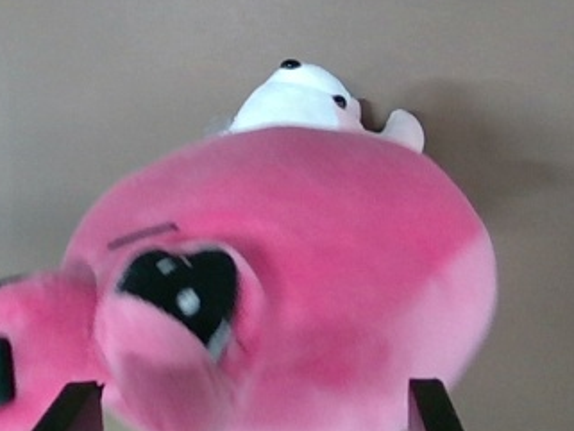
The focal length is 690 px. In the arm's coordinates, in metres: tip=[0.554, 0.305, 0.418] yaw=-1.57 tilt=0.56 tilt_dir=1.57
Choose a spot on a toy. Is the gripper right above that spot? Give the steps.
Toy: pixel (313, 292)
Going straight down, the gripper lands at: (313, 362)
Offset right in the image ≈ -0.003 m
Offset up in the image ≈ 0.017 m
Image right, in the arm's axes = (cos(yaw), sin(yaw)) = (cos(-1.57), sin(-1.57)) = (0.001, -1.000)
Image up, in the arm's axes = (-sin(yaw), cos(yaw)) = (1.000, 0.001)
Move = offset right * image right + offset up * image up = -0.003 * (0.001, -1.000) + 0.017 * (1.000, 0.001) = (0.017, 0.003) m
Target = tip + move = (0.554, 0.305) + (0.017, 0.003) = (0.571, 0.308) m
Length of the move = sqrt(0.017^2 + 0.003^2) = 0.017 m
Lined up (within 0.02 m)? 0.017 < 0.02, so yes
